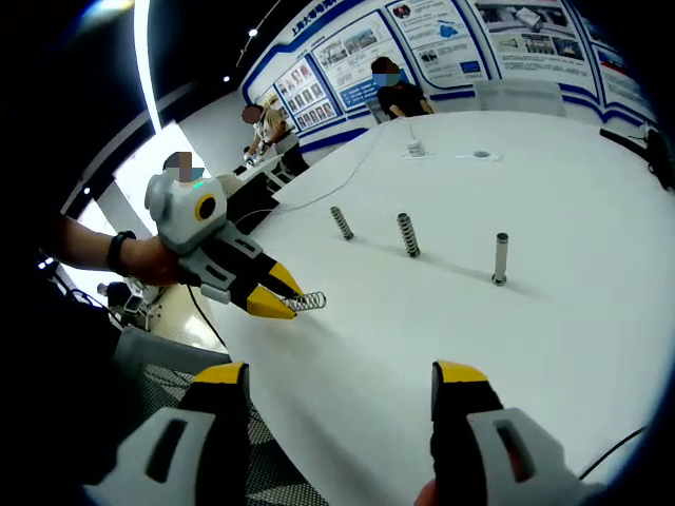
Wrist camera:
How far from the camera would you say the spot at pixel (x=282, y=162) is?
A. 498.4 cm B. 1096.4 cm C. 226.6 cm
C.
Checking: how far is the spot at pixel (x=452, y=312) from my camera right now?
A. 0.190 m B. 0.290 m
A.
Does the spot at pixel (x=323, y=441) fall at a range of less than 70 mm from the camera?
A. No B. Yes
A.
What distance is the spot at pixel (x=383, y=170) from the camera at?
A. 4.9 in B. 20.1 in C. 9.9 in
B.
